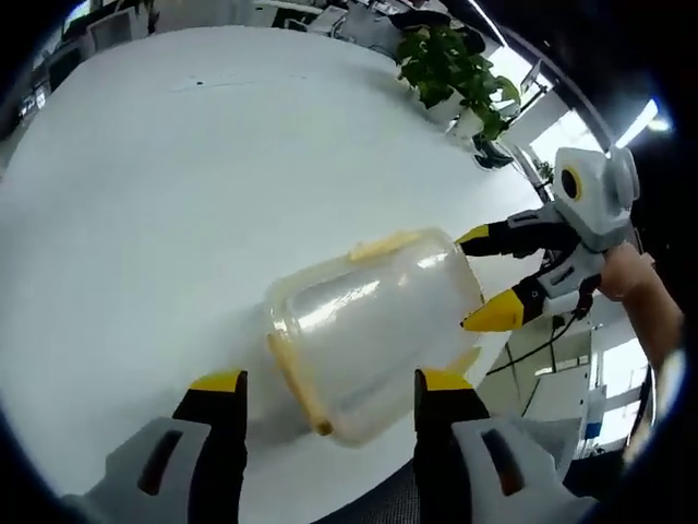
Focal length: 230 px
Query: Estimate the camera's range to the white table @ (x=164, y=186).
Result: ~171 millimeters
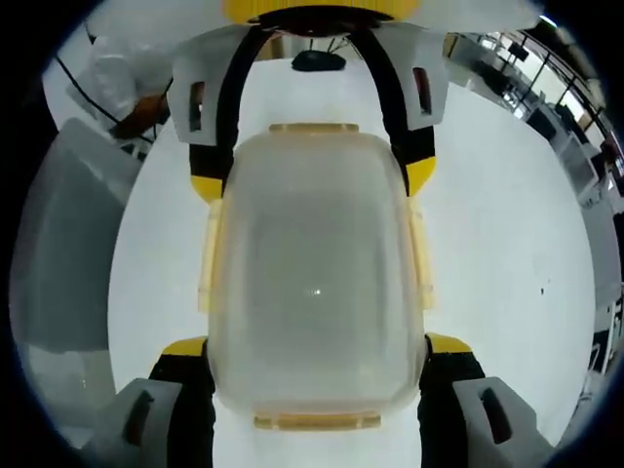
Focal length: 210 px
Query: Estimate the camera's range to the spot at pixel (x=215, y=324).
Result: ~102 millimeters
